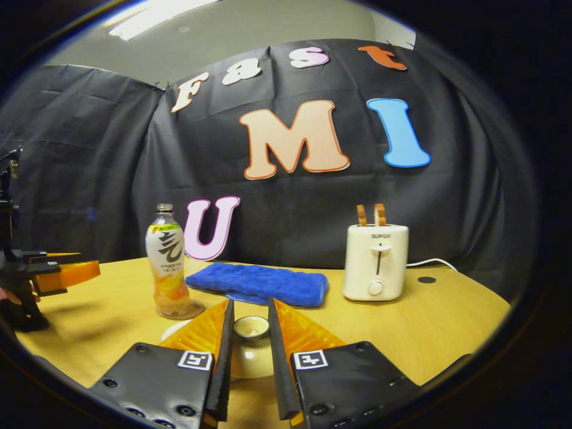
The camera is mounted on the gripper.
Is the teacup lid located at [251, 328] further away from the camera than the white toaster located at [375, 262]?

No

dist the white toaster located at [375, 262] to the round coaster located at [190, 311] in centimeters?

Looks like 37.1 cm.

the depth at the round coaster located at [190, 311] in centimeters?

About 27.8 cm from the camera.

